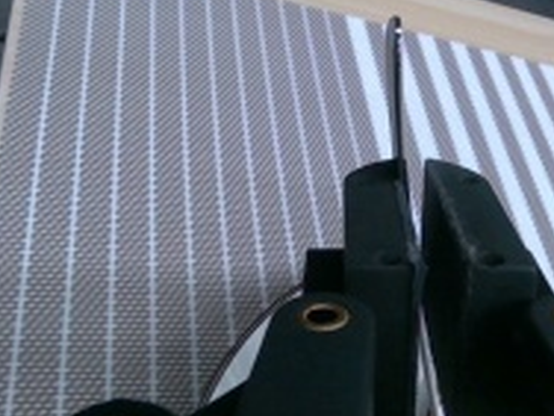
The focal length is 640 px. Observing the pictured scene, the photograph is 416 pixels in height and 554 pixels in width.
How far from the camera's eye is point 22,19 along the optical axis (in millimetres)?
264

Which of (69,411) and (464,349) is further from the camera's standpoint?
(69,411)

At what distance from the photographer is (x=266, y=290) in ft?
0.766

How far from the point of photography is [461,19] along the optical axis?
0.379 m

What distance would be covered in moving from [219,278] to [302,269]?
0.032m

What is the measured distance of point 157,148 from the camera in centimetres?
25.1

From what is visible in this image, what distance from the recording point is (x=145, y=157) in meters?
0.247

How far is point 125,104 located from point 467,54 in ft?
0.674

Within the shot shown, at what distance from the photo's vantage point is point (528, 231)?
296 millimetres

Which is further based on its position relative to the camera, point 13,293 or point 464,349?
point 13,293

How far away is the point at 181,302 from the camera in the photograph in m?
0.220

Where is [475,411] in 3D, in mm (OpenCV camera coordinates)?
(25, 26, 80)

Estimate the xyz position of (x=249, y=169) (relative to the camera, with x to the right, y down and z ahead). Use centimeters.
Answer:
(-1.0, -1.6, 26.0)

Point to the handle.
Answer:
(396,95)

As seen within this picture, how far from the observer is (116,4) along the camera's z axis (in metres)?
0.286

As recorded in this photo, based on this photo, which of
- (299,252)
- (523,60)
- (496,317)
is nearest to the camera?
(496,317)

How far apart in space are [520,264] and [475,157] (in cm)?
25.1

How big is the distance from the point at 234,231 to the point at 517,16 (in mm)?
279
